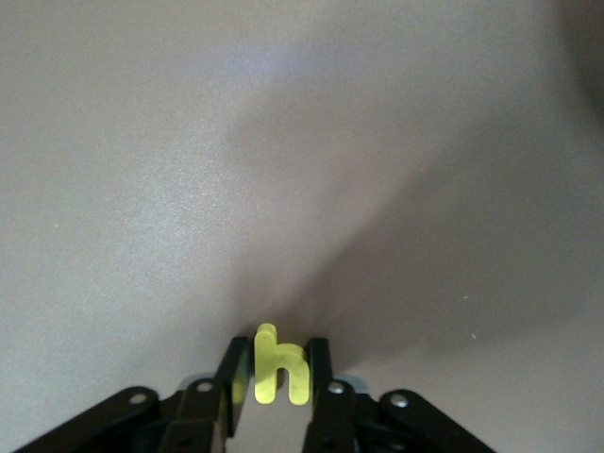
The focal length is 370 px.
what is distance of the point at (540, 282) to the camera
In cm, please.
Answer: approximately 14.6 centimeters
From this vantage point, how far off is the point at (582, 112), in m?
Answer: approximately 0.133 meters
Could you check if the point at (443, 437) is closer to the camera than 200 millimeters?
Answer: yes
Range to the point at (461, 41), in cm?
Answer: approximately 13.0 centimeters
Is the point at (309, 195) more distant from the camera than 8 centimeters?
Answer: yes
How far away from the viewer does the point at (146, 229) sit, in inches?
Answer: approximately 5.9 inches
